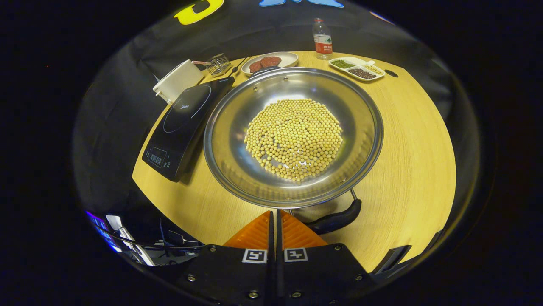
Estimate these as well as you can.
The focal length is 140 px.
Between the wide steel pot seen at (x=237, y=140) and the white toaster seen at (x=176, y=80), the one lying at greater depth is the white toaster.
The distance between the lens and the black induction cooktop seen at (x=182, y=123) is 27.9 cm.
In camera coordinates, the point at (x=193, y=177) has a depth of 26.6 cm.
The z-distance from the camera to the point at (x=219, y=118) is 21.5 cm.
